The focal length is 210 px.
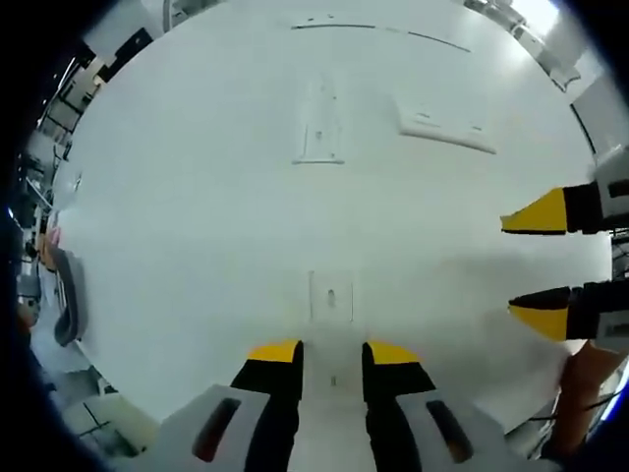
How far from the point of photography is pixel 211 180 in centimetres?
15.0

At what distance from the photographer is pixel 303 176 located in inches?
5.70

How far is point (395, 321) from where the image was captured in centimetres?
13.0

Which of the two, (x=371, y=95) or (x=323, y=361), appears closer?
(x=323, y=361)

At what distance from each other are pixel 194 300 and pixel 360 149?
17.9 cm

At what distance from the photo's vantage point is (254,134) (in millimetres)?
152

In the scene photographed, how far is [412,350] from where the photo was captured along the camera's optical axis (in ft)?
0.42

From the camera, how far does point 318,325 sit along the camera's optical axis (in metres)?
0.13

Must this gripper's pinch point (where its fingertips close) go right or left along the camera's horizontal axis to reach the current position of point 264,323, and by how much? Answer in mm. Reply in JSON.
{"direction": "left", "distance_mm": 42}

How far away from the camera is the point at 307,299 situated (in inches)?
5.34

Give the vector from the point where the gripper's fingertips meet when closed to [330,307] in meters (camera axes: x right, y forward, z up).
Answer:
(0.005, 0.010, 0.009)

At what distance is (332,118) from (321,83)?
5.3 cm

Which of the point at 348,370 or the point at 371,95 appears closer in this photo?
the point at 348,370

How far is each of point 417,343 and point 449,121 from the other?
0.20m

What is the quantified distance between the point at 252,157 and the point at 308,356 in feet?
0.52

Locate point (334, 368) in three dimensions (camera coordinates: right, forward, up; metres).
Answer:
(0.005, 0.129, -0.088)

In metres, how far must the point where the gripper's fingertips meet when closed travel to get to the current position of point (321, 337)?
0.01

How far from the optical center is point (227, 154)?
0.15m

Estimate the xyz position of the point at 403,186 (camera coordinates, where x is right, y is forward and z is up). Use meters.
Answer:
(0.056, 0.140, 0.043)

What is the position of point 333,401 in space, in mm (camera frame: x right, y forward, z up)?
(5, 125, -120)

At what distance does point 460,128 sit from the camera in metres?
0.14

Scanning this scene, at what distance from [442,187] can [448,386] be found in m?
0.17

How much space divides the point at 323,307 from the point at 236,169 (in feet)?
0.42

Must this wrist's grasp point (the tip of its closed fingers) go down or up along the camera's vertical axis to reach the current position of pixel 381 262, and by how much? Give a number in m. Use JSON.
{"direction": "up", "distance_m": 0.039}
